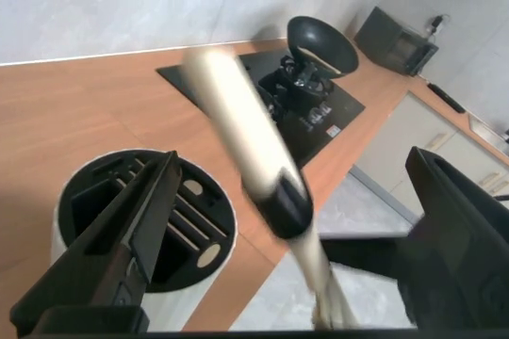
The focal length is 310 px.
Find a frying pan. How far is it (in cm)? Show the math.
Location: (320, 46)
Edges: (287, 25), (353, 71)
Size in the image = √((353 - 287)² + (71 - 25)²) = 80 px
Physical size ≈ 27.3 cm
Distance = focal length · physical size / size in the image = 310 · 27.3 / 80 = 105.8 cm
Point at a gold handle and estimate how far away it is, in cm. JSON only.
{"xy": [437, 139], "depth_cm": 173.1}
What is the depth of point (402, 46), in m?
1.671
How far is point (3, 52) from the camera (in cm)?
54.0
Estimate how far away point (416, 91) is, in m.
1.736
